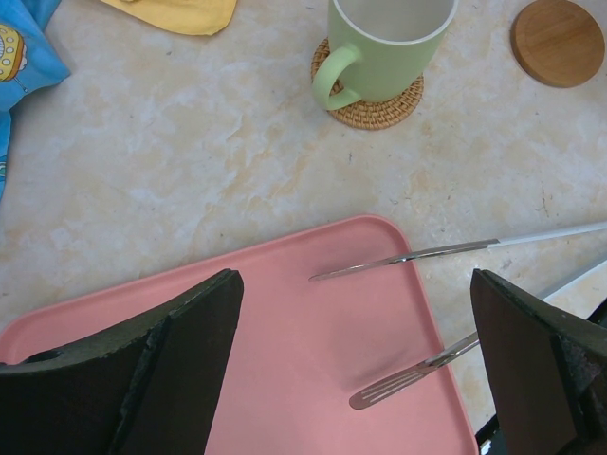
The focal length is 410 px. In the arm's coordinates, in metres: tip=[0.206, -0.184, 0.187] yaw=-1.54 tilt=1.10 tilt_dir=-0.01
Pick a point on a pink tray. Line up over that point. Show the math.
Pink tray: at (332, 332)
Going straight down, the gripper lands at: (336, 303)
Gap right in the picture ~ -0.003 m
Gap up in the picture ~ -0.022 m
Picture right, in the arm's axes = (cos(yaw), sin(yaw)) = (cos(-1.54), sin(-1.54)) = (0.031, -1.000)
Picture up, in the arm's axes = (-sin(yaw), cos(yaw)) = (1.000, 0.031)
Move = gap right * picture right + gap up * picture up = -0.003 * (0.031, -1.000) + (-0.022) * (1.000, 0.031) = (-0.022, 0.002) m
Goal = tip + move = (0.206, -0.184) + (-0.022, 0.002) = (0.184, -0.182) m
Length of the move = sqrt((-0.022)**2 + 0.002**2) = 0.022 m
Already lined up (within 0.02 m)? 0.022 >= 0.02, so no
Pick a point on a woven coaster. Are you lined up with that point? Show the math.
Woven coaster: at (366, 116)
Going straight down, the gripper lands at: (336, 303)
Gap right in the picture ~ 0.024 m
Gap up in the picture ~ 0.155 m
Picture right, in the arm's axes = (cos(yaw), sin(yaw)) = (cos(-1.54), sin(-1.54)) = (0.031, -1.000)
Picture up, in the arm's axes = (-sin(yaw), cos(yaw)) = (1.000, 0.031)
Move = gap right * picture right + gap up * picture up = 0.024 * (0.031, -1.000) + 0.155 * (1.000, 0.031) = (0.156, -0.019) m
Goal = tip + move = (0.206, -0.184) + (0.156, -0.019) = (0.362, -0.203) m
Length of the move = sqrt(0.156**2 + (-0.019)**2) = 0.157 m
Lined up (within 0.02 m)? 0.157 >= 0.02, so no
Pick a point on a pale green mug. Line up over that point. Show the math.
Pale green mug: at (391, 23)
Going straight down, the gripper lands at: (336, 303)
Gap right in the picture ~ 0.040 m
Gap up in the picture ~ 0.221 m
Picture right, in the arm's axes = (cos(yaw), sin(yaw)) = (cos(-1.54), sin(-1.54)) = (0.031, -1.000)
Picture up, in the arm's axes = (-sin(yaw), cos(yaw)) = (1.000, 0.031)
Move = gap right * picture right + gap up * picture up = 0.040 * (0.031, -1.000) + 0.221 * (1.000, 0.031) = (0.222, -0.033) m
Goal = tip + move = (0.206, -0.184) + (0.222, -0.033) = (0.428, -0.217) m
Length of the move = sqrt(0.222**2 + (-0.033)**2) = 0.224 m
Already lined up (within 0.02 m)? 0.224 >= 0.02, so no
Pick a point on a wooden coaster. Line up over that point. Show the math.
Wooden coaster: at (556, 33)
Going straight down, the gripper lands at: (336, 303)
Gap right in the picture ~ 0.203 m
Gap up in the picture ~ 0.249 m
Picture right, in the arm's axes = (cos(yaw), sin(yaw)) = (cos(-1.54), sin(-1.54)) = (0.031, -1.000)
Picture up, in the arm's axes = (-sin(yaw), cos(yaw)) = (1.000, 0.031)
Move = gap right * picture right + gap up * picture up = 0.203 * (0.031, -1.000) + 0.249 * (1.000, 0.031) = (0.255, -0.195) m
Goal = tip + move = (0.206, -0.184) + (0.255, -0.195) = (0.461, -0.379) m
Length of the move = sqrt(0.255**2 + (-0.195)**2) = 0.321 m
Already lined up (within 0.02 m)? 0.321 >= 0.02, so no
